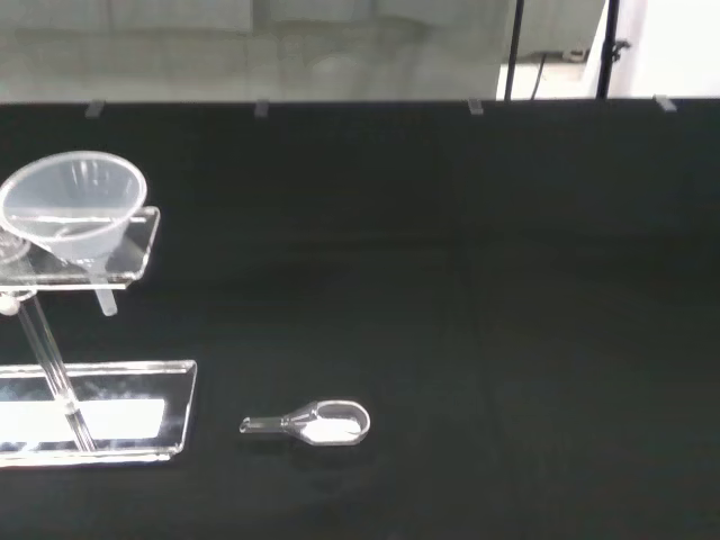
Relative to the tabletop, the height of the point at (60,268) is 0.181 meters.
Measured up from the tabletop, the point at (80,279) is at 0.177 meters.
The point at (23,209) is 0.204 meters above the tabletop.
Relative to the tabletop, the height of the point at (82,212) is 0.188 meters.
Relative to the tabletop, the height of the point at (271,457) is 0.000 meters.
